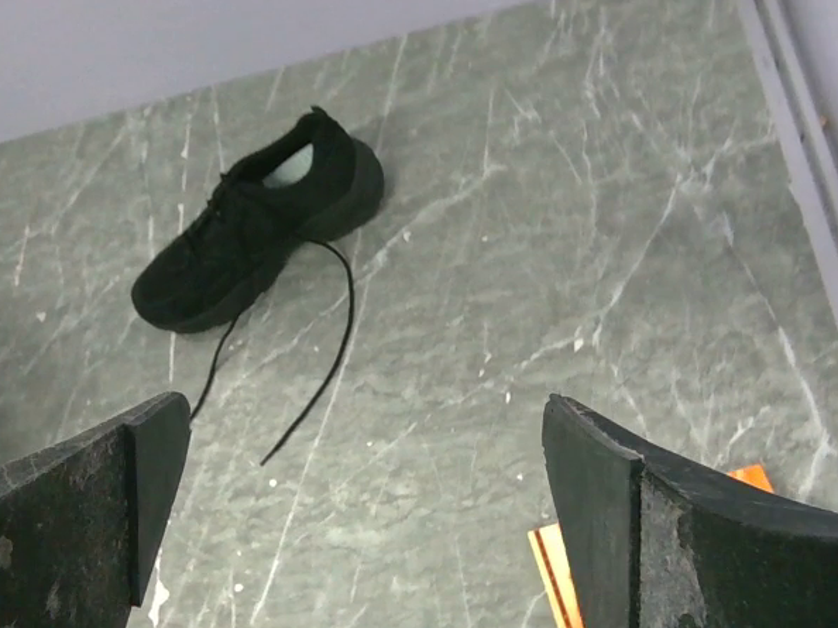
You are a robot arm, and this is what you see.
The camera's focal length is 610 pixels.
**Question:** Sweeping your gaze from the left side of the picture, which of the orange booklet or the shoe would you notice earlier?
**Answer:** the shoe

**Question:** In a horizontally flipped copy of this photo, which side of the orange booklet would the shoe be on: right or left?
**Answer:** right

